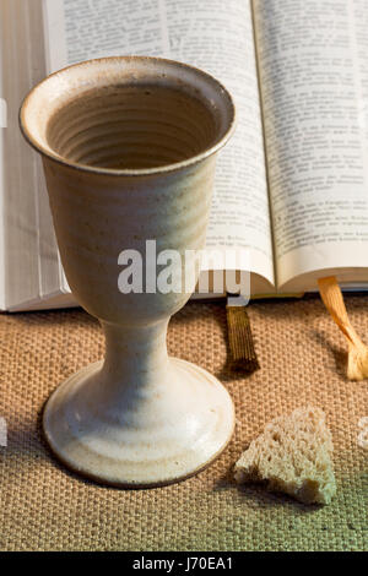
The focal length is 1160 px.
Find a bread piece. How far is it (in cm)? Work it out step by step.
Position in the image: (292, 457)
Opposite edges: (236, 463), (331, 455)
Apparent size = √((331 - 236)² + (463 - 455)²) = 95 px
Physical size ≈ 4.3 cm
Depth = focal length × physical size / apparent size = 1160 × 4.3 / 95 = 52.5 cm
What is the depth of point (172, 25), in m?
0.641
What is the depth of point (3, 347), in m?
0.587
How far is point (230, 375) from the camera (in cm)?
57.8
